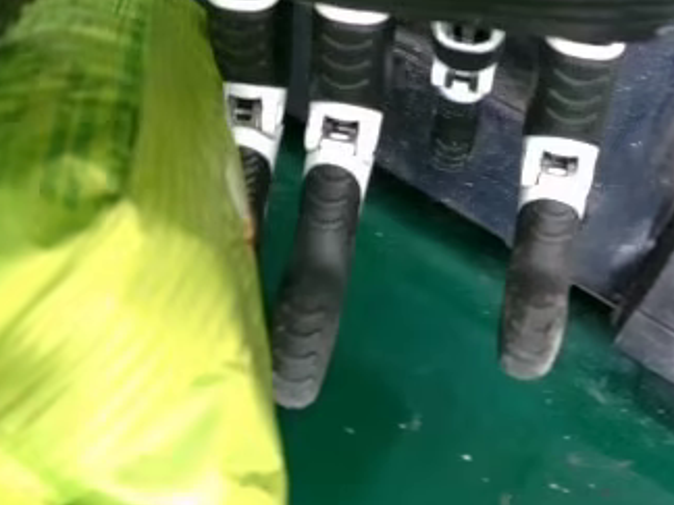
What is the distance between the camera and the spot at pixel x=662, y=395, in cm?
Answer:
About 20.2 centimetres from the camera.
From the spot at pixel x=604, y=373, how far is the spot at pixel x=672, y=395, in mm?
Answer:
About 20 millimetres.
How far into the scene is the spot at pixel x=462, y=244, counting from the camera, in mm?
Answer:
Somewhere near 240 millimetres.
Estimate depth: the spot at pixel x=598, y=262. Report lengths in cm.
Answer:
Looks like 22.6 centimetres.
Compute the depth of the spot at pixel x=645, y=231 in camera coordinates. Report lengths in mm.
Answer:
I'd estimate 216 millimetres.
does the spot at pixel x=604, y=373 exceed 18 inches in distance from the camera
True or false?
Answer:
false
